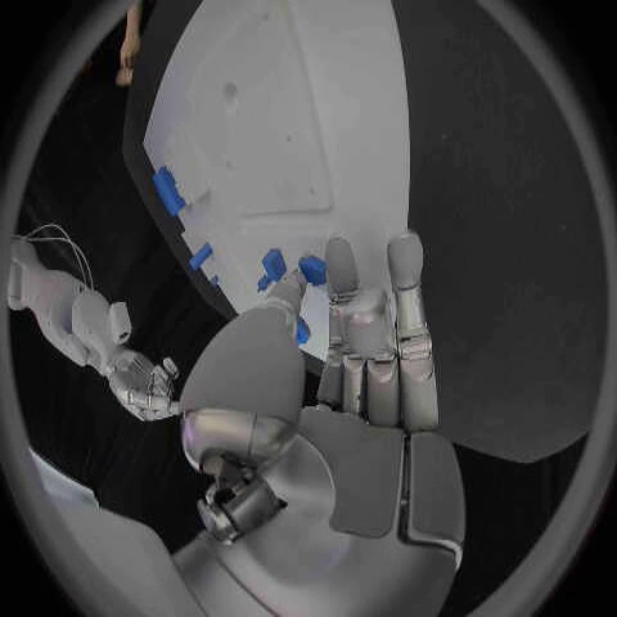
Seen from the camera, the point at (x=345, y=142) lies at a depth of 0.08 meters.
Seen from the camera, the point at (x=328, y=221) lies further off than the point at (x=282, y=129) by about 0.04 meters.
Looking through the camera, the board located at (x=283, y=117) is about 0.08 meters away.
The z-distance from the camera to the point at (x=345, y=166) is 0.09 meters.
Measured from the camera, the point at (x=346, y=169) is 0.09 meters away.
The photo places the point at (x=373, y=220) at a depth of 0.11 meters.
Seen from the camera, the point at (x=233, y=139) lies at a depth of 0.11 meters.
